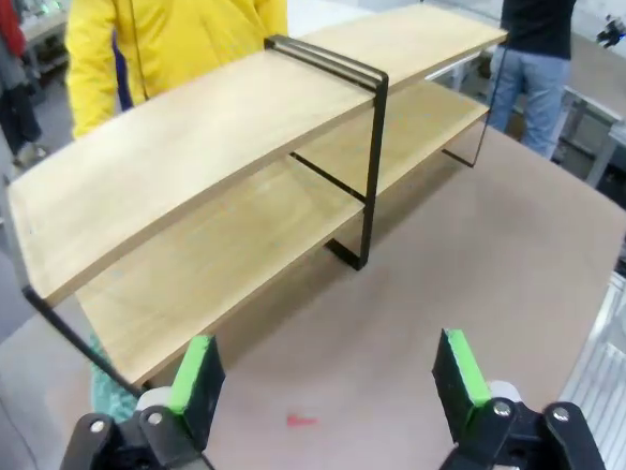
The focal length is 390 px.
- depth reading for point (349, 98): 47.8 cm
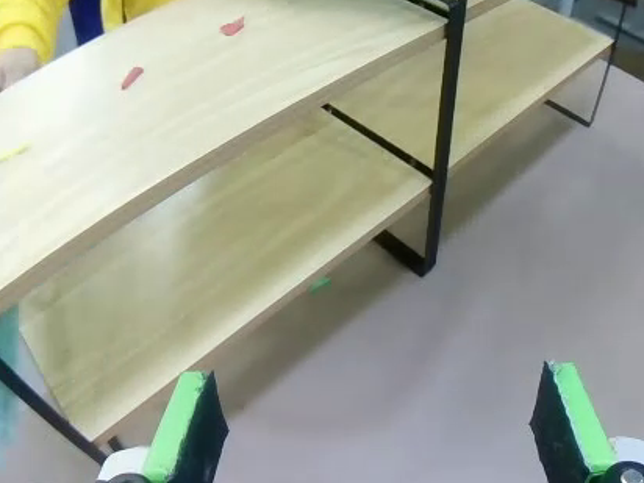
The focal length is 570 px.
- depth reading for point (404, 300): 70.7 cm
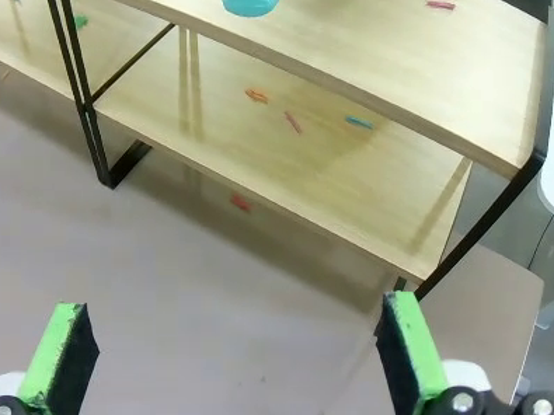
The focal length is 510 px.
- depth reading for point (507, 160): 31.3 cm
